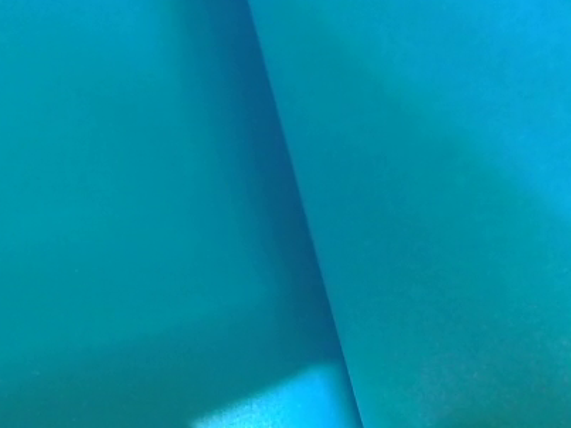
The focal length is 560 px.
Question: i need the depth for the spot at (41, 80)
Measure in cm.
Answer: 6.7

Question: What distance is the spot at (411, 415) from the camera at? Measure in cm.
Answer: 9.0

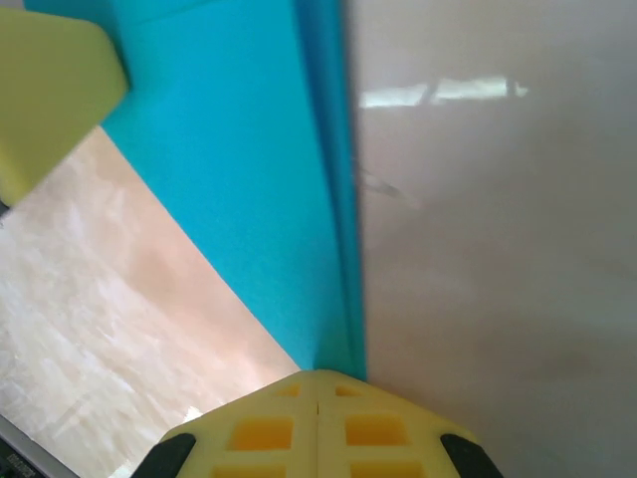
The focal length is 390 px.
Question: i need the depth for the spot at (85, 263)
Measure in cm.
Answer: 13.7

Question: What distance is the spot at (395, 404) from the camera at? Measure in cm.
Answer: 7.3

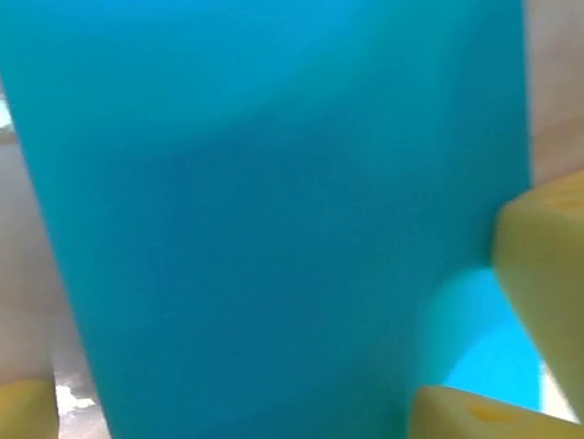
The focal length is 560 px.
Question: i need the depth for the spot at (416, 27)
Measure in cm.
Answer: 9.2

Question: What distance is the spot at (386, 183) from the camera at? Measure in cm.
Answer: 9.8

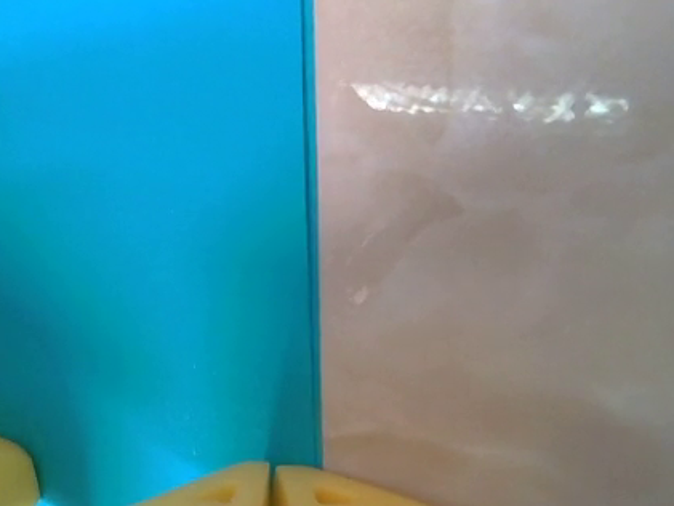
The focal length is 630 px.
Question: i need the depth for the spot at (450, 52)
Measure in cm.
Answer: 6.4

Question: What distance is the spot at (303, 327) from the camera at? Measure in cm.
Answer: 8.2

